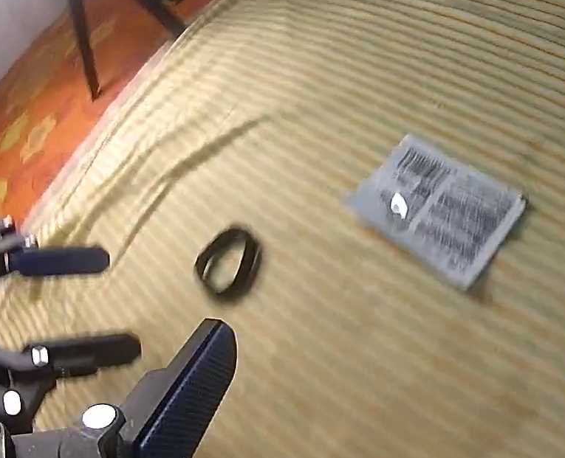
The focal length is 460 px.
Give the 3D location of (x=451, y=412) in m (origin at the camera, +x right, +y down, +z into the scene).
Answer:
(0.069, 0.081, 0.176)

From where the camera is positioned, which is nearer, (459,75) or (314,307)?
(314,307)

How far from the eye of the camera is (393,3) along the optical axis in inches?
11.93

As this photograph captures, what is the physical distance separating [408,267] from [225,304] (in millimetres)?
101

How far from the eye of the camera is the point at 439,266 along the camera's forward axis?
0.669ft

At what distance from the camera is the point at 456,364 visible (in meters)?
0.184

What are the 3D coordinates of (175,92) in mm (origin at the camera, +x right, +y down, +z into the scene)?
(-93, -109, 360)

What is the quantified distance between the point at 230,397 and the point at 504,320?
14.0 centimetres

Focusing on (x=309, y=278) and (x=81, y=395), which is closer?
(x=309, y=278)

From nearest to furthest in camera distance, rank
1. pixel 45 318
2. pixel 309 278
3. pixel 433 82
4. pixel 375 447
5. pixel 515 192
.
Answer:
pixel 375 447 → pixel 515 192 → pixel 309 278 → pixel 433 82 → pixel 45 318

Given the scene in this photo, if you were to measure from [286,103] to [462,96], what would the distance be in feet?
0.377

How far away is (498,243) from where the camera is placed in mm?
196

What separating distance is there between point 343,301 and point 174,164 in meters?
0.160

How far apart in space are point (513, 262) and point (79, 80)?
1.689 ft

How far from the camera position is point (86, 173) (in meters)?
0.365

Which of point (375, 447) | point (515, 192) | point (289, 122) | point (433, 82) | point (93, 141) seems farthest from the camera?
point (93, 141)

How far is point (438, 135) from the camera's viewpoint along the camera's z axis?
238mm

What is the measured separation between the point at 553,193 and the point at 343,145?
0.400 feet

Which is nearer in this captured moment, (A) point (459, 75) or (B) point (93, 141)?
(A) point (459, 75)

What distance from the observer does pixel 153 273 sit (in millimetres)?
280

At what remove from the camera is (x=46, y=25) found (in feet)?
2.406

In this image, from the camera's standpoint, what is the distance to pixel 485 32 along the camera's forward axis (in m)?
0.256

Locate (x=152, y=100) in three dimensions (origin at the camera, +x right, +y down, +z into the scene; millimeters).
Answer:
(-116, -106, 370)
